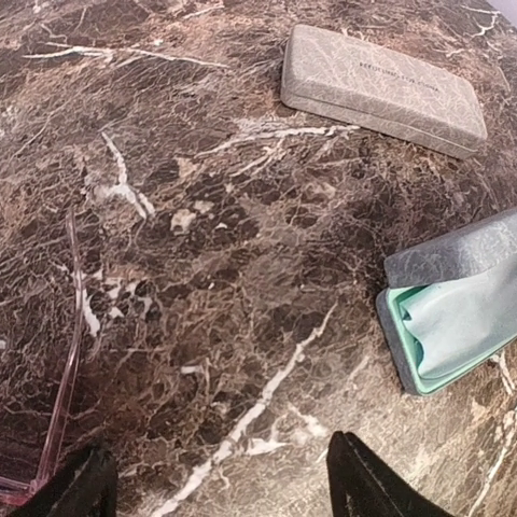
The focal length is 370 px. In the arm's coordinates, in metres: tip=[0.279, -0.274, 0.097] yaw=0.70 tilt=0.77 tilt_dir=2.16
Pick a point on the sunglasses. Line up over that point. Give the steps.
Sunglasses: pixel (61, 409)
Going straight down, the gripper lands at: (205, 425)
Error right in the image: about -0.076 m
Error up in the image: about 0.005 m
Image right, in the arm's axes = (cos(yaw), sin(yaw)) = (cos(0.70), sin(0.70)) = (0.765, 0.644)
Image up, in the arm's axes = (-sin(yaw), cos(yaw)) = (-0.644, 0.765)
Move = error right * image right + error up * image up = -0.076 * (0.765, 0.644) + 0.005 * (-0.644, 0.765) = (-0.061, -0.045) m
New position = tip + move = (0.279, -0.274) + (-0.061, -0.045) = (0.218, -0.319) m
Distance to move = sqrt((-0.061)^2 + (-0.045)^2) = 0.076 m
Already lined up (within 0.02 m)? 0.076 >= 0.02, so no
